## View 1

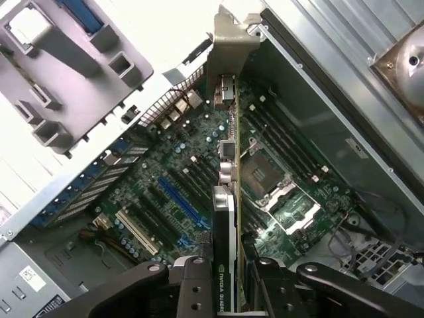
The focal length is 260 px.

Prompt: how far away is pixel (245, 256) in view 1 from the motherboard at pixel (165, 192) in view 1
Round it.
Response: ~0.29 metres

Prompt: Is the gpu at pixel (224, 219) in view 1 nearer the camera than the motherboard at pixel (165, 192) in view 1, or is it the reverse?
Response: the gpu

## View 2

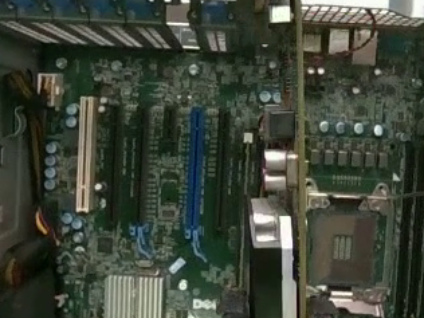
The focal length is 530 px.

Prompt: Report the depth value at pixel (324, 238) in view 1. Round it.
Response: ~0.41 metres

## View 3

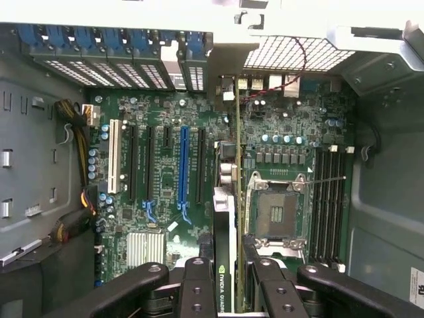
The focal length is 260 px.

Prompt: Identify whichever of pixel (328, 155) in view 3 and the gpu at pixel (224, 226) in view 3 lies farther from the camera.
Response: pixel (328, 155) in view 3

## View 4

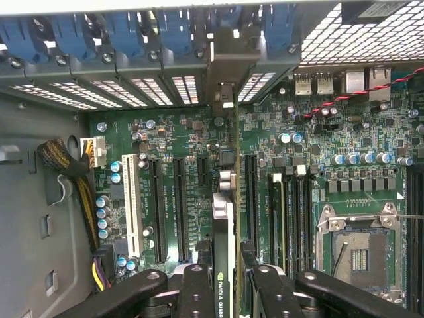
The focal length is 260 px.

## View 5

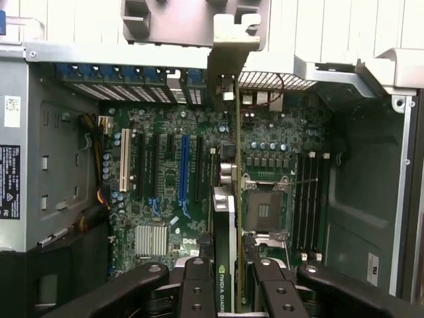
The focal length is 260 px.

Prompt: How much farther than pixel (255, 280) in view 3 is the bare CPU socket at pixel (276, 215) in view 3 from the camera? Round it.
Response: ~0.22 metres

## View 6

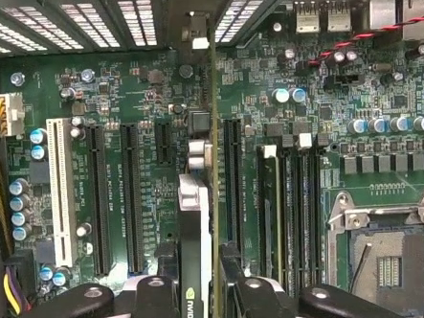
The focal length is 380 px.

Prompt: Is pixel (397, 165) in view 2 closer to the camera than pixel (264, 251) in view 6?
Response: no

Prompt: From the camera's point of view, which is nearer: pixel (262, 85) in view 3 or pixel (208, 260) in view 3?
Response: pixel (208, 260) in view 3

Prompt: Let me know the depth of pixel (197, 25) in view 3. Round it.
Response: ~0.16 metres

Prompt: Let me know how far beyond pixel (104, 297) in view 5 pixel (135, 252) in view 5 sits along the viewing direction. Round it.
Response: ~0.29 metres

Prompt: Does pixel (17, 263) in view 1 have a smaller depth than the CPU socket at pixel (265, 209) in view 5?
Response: yes

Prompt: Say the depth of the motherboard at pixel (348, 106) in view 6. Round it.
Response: ~0.24 metres

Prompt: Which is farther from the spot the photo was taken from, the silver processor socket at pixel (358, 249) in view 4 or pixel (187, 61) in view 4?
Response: the silver processor socket at pixel (358, 249) in view 4

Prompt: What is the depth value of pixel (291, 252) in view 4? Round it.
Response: ~0.23 metres

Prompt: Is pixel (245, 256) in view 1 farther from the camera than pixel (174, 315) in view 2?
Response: no

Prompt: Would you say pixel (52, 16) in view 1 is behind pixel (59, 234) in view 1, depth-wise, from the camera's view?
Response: yes

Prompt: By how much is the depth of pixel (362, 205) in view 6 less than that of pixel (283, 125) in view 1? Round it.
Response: 0.16 metres

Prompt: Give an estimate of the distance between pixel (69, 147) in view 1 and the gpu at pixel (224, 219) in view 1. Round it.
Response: ~0.37 metres

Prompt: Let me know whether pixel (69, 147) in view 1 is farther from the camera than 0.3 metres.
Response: yes

